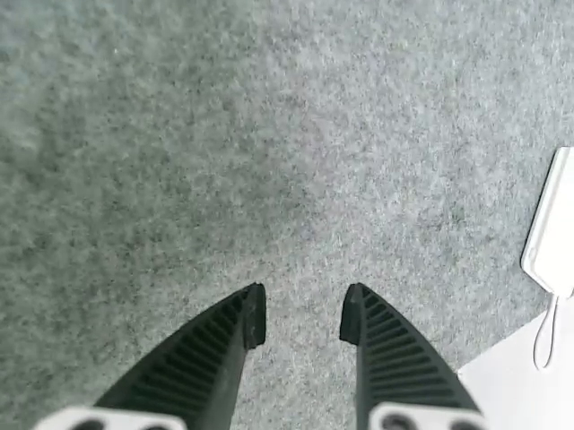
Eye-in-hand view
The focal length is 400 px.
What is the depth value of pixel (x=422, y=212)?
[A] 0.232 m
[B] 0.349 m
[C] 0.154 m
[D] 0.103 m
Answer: A
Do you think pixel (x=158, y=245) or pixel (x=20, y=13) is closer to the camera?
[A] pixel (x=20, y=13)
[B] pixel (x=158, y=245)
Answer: A
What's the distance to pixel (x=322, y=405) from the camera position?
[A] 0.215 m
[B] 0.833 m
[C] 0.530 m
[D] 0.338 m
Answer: A
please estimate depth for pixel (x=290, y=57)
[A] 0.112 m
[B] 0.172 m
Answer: B
